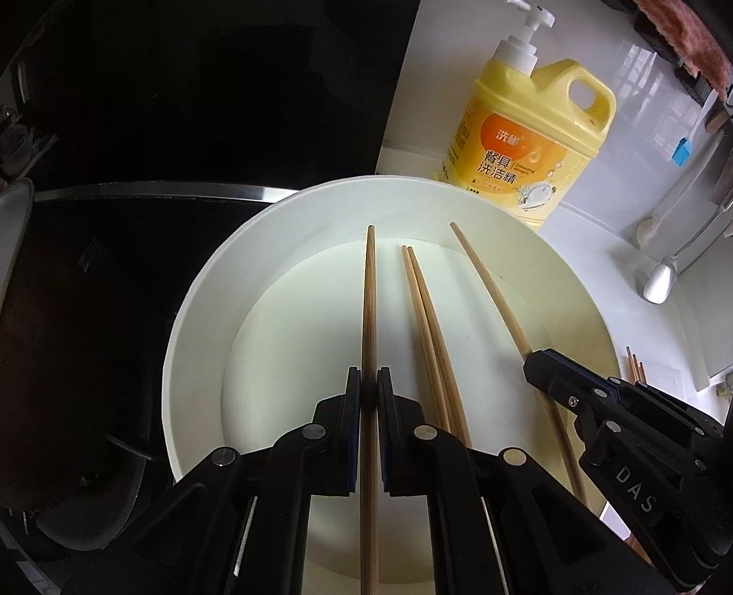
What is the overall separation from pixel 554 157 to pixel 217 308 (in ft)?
0.945

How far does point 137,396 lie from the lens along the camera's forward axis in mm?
120

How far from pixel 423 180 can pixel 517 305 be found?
0.436ft

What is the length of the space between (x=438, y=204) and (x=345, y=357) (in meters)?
0.135

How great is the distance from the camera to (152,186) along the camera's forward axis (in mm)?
255

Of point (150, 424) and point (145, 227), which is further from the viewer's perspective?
point (145, 227)

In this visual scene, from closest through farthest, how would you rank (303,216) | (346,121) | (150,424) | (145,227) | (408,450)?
(408,450), (150,424), (303,216), (346,121), (145,227)

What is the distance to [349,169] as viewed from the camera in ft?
0.819

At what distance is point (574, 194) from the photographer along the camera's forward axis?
1.021ft

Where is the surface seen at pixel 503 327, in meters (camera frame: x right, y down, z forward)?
(0.111, 0.024, 0.216)

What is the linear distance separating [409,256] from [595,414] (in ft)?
0.574

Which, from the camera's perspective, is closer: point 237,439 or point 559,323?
point 237,439

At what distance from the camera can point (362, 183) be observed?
0.622ft

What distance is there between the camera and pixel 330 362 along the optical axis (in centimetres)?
17.7

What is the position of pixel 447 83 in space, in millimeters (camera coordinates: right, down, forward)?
(82, -221, 230)

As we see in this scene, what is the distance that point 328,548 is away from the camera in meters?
0.116

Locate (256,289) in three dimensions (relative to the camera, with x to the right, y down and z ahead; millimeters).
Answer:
(-73, -5, 183)

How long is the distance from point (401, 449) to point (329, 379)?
0.104m

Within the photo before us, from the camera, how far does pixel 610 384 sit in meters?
0.097

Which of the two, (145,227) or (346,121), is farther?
(145,227)

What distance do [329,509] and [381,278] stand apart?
162mm

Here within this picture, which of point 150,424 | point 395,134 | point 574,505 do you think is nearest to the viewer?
point 574,505

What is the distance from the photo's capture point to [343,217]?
20.4 centimetres
